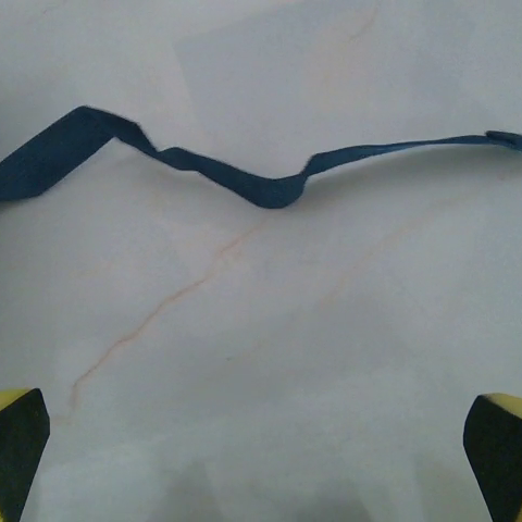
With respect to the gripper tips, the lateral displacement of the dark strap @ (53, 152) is 9 cm left.
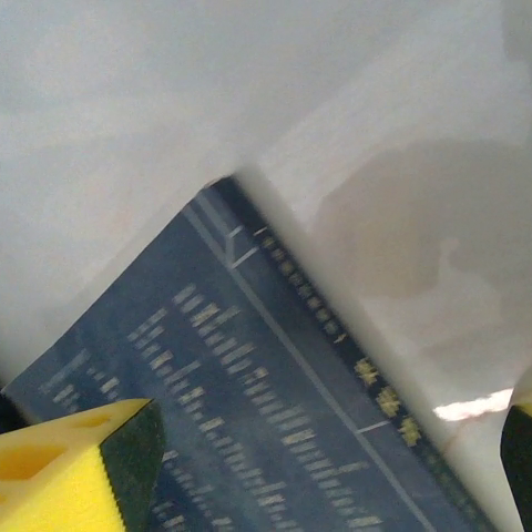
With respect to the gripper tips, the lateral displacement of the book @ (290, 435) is 1 cm left.
